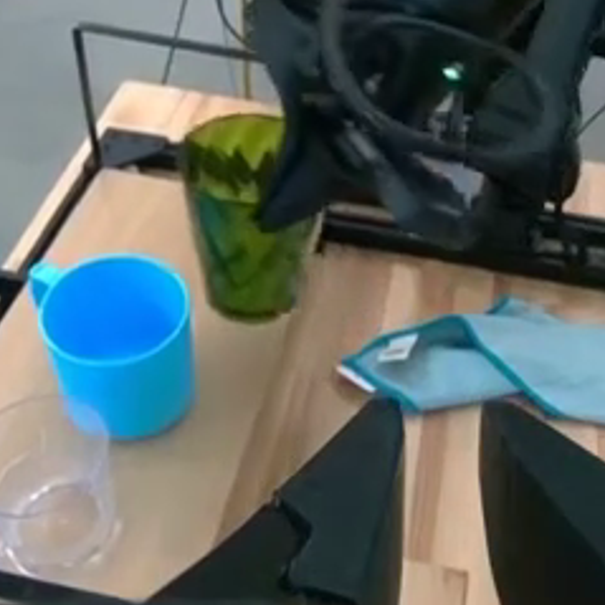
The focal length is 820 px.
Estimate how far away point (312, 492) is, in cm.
7.6
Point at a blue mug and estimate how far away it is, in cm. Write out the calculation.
Location: (112, 305)
Endpoints: (104, 256), (127, 439)
Apparent size = √((127 - 104)² + (439 - 256)²) = 184 px
True size ≈ 12.5 cm
Distance = focal length · true size / apparent size = 820 · 12.5 / 184 = 55.7 cm
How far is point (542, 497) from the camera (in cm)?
7.8
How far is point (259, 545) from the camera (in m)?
0.066
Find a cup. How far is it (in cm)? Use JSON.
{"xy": [39, 484], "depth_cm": 52.4}
